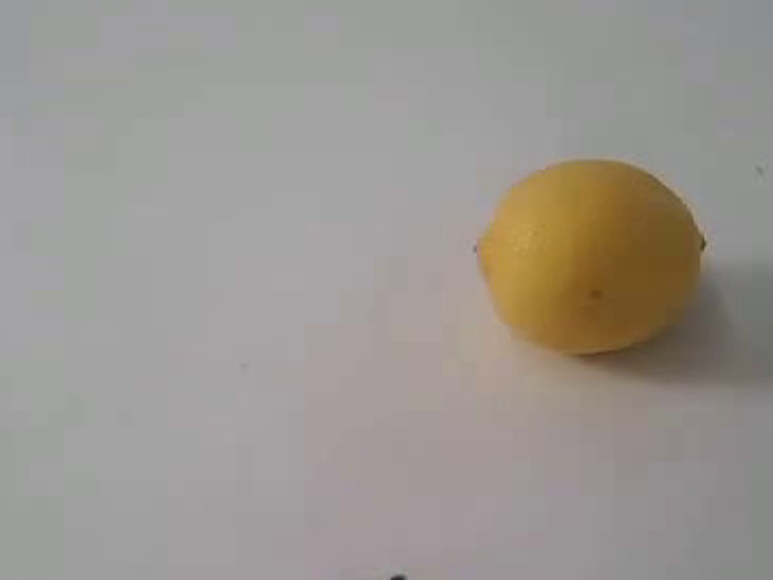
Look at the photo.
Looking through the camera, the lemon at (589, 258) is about 28 centimetres away.
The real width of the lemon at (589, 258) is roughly 6 centimetres.
